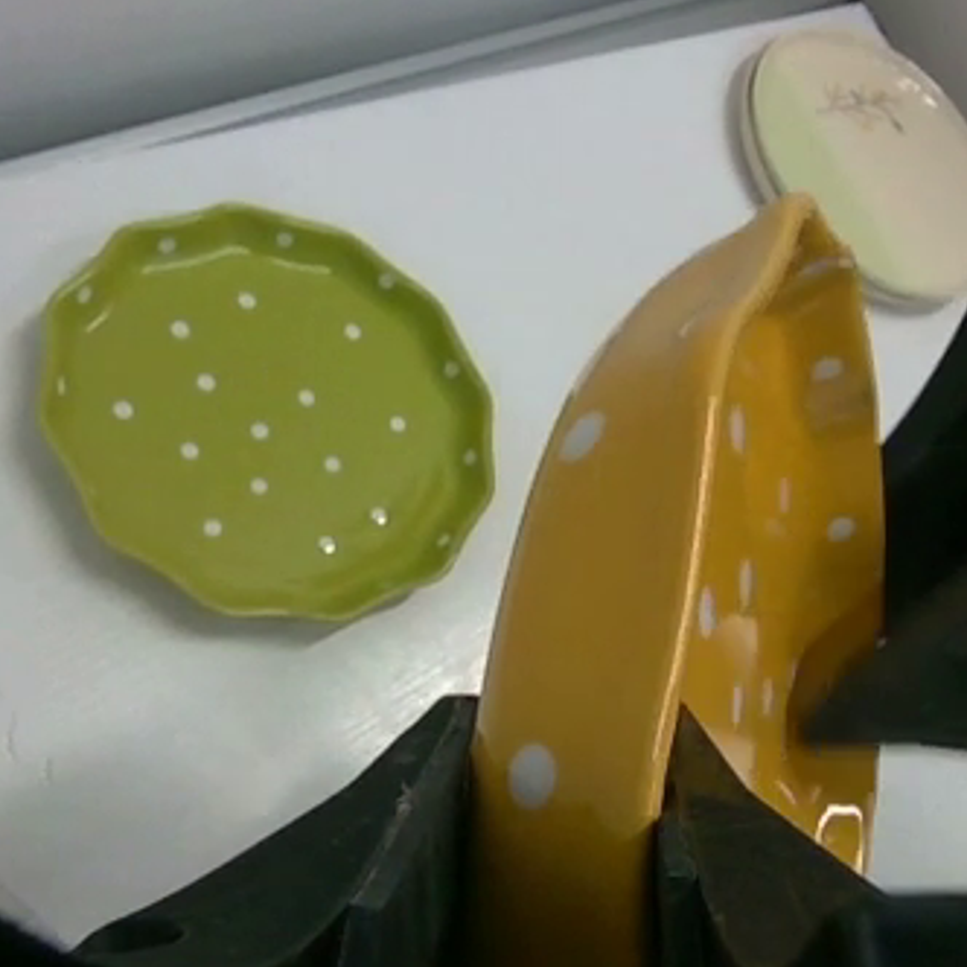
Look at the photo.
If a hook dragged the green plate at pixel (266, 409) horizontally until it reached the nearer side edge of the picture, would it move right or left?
Left.
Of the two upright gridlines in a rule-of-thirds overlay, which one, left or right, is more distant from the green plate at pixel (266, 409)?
Right.
